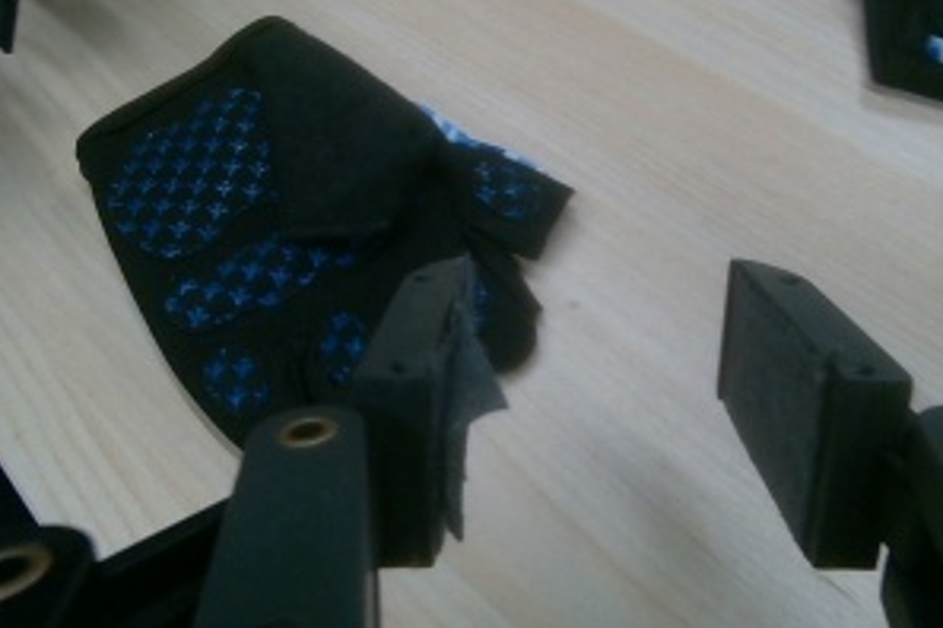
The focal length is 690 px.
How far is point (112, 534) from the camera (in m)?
0.14
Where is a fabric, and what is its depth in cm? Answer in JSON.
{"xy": [287, 185], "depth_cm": 16.5}
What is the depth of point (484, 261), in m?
0.16
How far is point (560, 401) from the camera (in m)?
0.15
